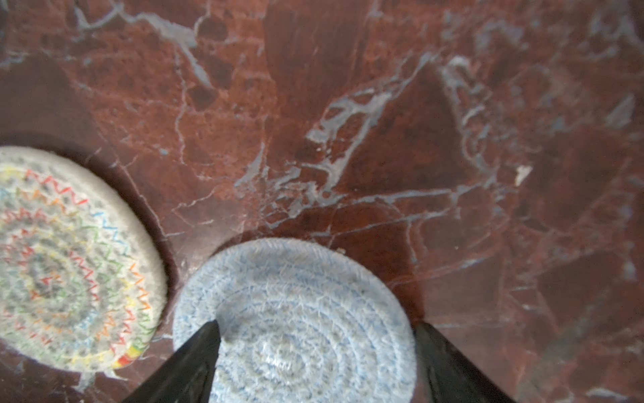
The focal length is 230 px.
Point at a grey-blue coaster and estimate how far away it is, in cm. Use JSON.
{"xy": [296, 314], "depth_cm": 9.3}
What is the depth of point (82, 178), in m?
0.087
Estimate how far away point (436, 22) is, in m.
0.068
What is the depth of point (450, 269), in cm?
8.7
